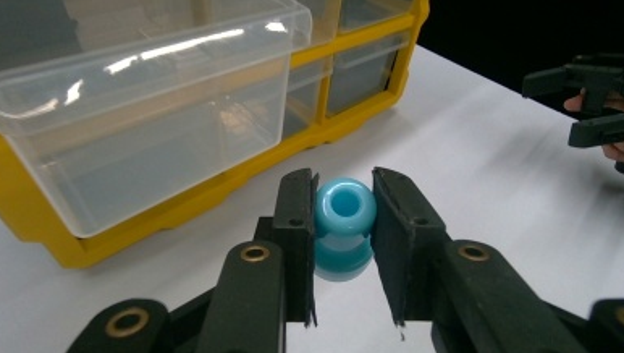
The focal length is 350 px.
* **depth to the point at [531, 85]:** 36.8 centimetres
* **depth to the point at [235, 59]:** 13.1 centimetres
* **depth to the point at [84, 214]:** 14.3 centimetres
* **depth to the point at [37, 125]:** 9.5 centimetres
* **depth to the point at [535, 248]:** 32.3 centimetres
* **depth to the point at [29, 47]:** 14.4 centimetres
